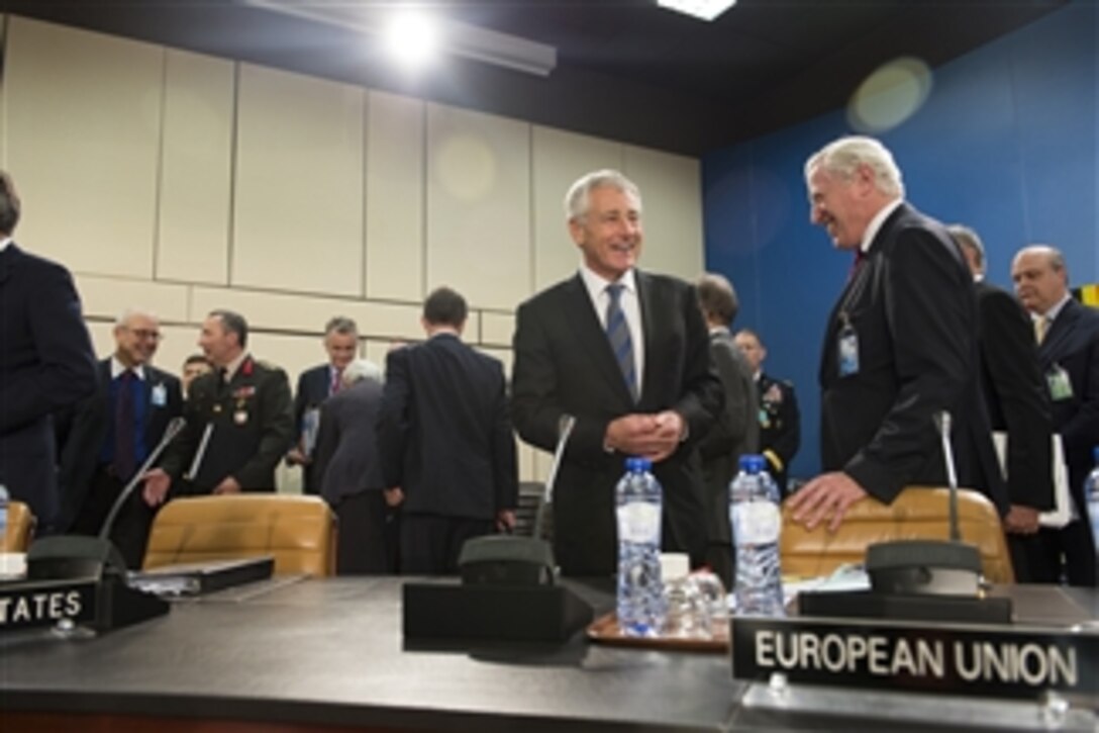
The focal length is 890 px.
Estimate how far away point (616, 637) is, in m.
0.866
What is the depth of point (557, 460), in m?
1.199
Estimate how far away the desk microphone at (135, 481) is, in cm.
175.7
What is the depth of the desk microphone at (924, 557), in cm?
82.9
